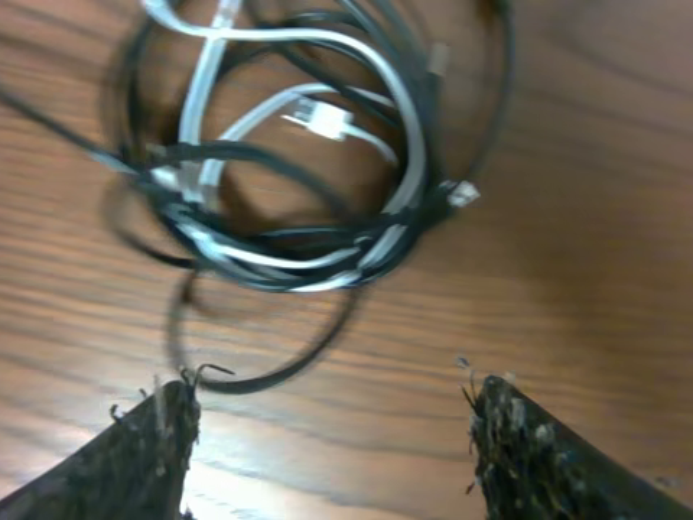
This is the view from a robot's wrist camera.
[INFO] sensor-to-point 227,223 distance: 21 cm.
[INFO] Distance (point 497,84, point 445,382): 14 cm.
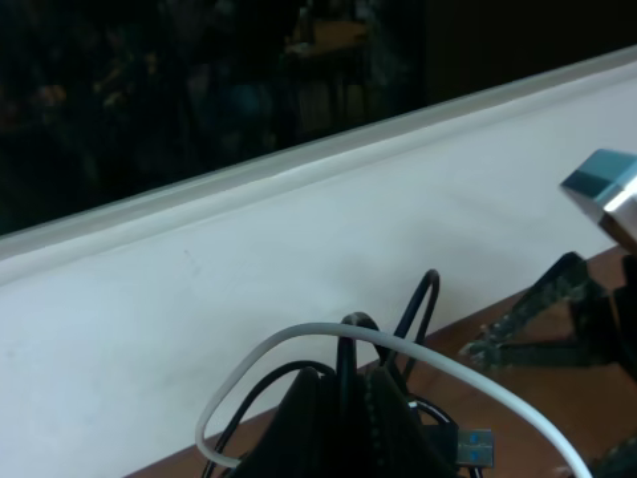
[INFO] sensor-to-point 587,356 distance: 24 cm.
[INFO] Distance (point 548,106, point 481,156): 12 cm.
